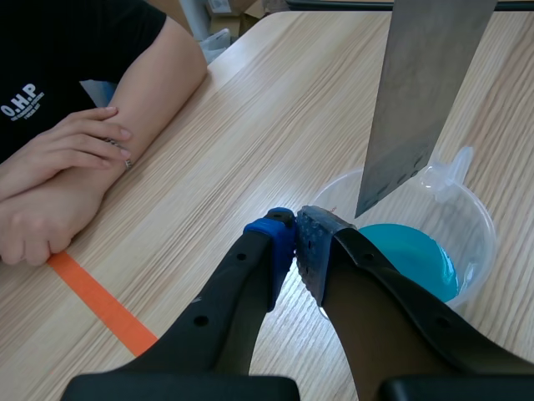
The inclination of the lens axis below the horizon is 48°.
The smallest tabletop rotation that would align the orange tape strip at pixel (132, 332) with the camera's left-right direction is 37°.
